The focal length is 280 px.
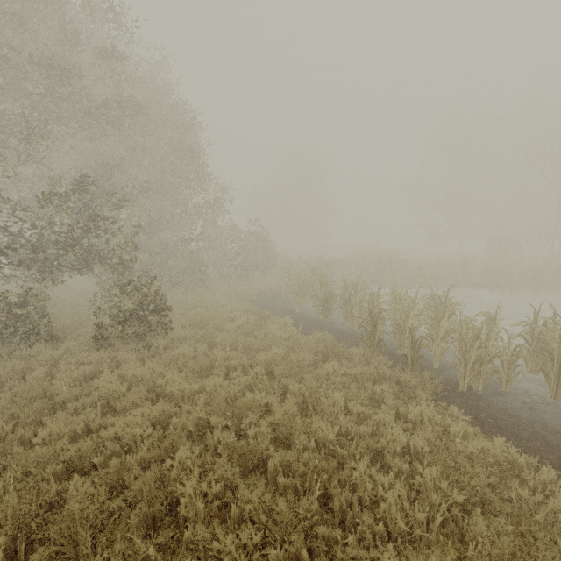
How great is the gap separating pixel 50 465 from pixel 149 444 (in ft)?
4.51

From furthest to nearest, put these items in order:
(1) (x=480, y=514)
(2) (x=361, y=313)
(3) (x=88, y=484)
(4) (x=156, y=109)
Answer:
(4) (x=156, y=109)
(2) (x=361, y=313)
(3) (x=88, y=484)
(1) (x=480, y=514)

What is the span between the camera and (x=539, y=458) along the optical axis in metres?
4.67

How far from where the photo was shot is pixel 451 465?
3.83m

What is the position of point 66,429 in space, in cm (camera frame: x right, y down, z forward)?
(-387, 270, 506)

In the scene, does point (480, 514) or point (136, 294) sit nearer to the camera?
point (480, 514)

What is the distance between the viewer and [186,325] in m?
11.1

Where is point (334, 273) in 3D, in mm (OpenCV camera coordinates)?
(3928, -479, 20438)

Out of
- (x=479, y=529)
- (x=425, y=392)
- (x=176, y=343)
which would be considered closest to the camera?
(x=479, y=529)

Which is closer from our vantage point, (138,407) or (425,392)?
(138,407)

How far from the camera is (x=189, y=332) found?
10328 millimetres

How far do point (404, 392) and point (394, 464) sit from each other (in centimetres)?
250

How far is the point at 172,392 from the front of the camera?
6.25 meters

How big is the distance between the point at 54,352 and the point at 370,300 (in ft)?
32.7

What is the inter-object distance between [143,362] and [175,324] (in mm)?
2831

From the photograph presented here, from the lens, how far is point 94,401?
624 cm

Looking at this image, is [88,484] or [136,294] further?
[136,294]

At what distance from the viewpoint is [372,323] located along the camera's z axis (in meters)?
7.72

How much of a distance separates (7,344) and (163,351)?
5.70 meters

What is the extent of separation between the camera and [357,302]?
10.5m

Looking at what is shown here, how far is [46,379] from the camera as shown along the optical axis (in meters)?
6.96
